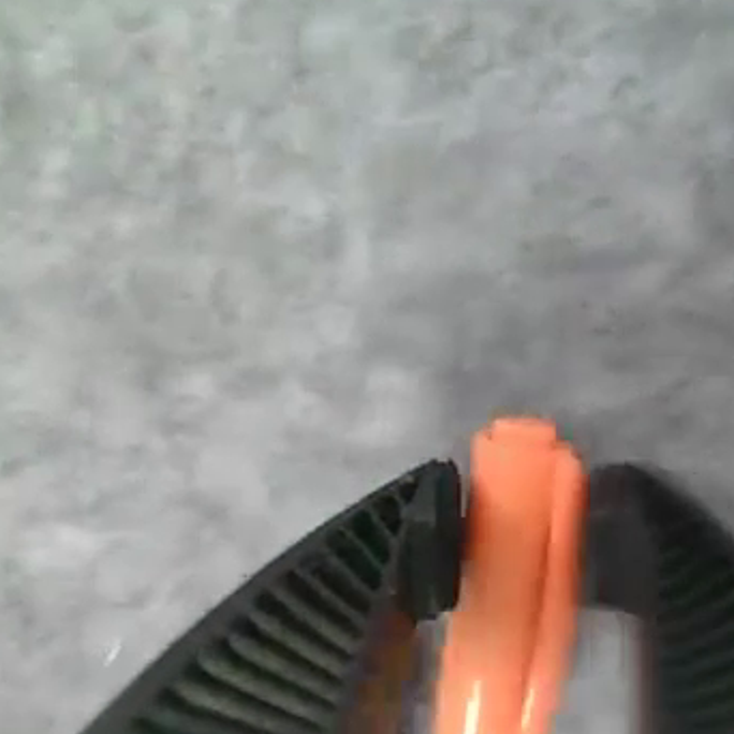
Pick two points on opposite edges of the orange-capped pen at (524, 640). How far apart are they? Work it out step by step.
Actual span ≈ 1.7 cm
Edge pixels: (446, 630), (569, 647)
Apparent span = √((569 − 446)² + (647 − 630)²) = 124 px
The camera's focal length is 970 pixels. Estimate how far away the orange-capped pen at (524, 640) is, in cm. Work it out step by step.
Depth = focal length × actual span ÷ apparent span = 970 × 1.7 ÷ 124 = 13.3 cm
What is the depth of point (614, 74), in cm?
13.5
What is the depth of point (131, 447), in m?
0.154
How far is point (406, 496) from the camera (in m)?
0.125
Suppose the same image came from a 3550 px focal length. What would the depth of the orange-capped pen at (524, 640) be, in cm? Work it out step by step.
Depth = focal length × actual span ÷ apparent span = 3550 × 1.7 ÷ 124 = 48.7 cm
